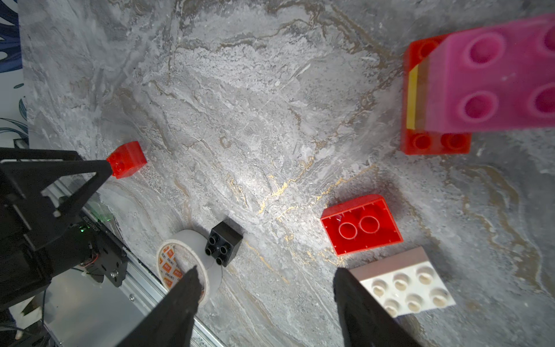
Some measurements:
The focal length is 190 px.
Pushing the pink brick at (492,65) from its right side in the image, would it travel toward the middle or the edge of the photo?
the middle
Sharing only one half of the picture, left or right, which half would mostly show the pink brick at (492,65)?
right
If the red lego brick at (359,224) were put where the pink brick at (492,65) is and the pink brick at (492,65) where the red lego brick at (359,224) is, would the pink brick at (492,65) be moving toward the camera?
no
